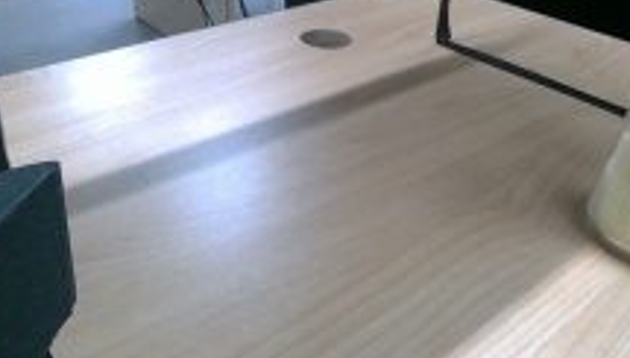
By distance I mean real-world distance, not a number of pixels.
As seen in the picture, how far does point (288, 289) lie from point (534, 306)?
0.480 feet

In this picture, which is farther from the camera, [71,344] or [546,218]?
[546,218]

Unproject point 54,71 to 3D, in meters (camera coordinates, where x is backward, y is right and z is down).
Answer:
(-0.639, -0.266, -0.109)

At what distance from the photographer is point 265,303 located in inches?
14.63

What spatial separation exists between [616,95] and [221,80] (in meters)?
0.416

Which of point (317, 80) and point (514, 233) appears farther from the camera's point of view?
point (317, 80)

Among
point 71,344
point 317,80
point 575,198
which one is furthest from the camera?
point 317,80

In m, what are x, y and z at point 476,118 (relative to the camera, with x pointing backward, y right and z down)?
(-0.602, 0.152, -0.057)

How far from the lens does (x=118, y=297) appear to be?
36.8 cm

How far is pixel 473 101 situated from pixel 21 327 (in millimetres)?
597

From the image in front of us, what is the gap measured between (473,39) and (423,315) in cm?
52.2

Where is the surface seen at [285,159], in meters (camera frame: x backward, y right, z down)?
(-0.516, -0.024, -0.016)

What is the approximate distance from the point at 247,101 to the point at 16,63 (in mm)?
1819

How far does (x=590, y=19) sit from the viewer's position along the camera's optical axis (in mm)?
1297

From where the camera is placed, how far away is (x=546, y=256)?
0.426 meters

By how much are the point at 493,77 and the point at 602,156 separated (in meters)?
0.175

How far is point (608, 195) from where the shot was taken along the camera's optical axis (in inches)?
16.85

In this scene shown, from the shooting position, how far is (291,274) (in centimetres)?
39.6

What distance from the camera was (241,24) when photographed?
80.2 cm

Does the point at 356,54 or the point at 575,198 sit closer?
the point at 575,198

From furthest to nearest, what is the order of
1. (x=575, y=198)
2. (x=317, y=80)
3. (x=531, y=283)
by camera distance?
(x=317, y=80) > (x=575, y=198) > (x=531, y=283)

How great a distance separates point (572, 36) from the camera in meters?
0.835

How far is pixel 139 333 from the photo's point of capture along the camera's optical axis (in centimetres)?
34.6
